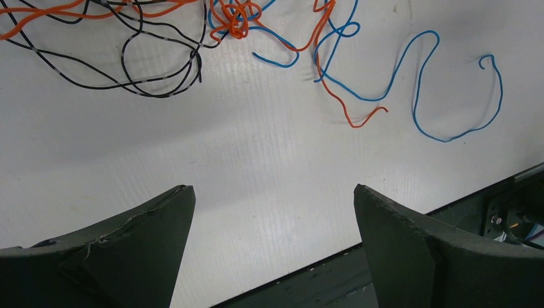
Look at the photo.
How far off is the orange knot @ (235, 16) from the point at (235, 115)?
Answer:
6.9 cm
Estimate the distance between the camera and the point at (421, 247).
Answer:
7.9 cm
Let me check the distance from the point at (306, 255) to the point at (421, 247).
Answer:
22.7 cm
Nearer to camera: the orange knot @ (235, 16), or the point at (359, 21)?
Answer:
the orange knot @ (235, 16)
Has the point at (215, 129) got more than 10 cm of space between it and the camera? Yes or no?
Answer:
yes
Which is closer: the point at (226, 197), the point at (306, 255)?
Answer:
the point at (226, 197)
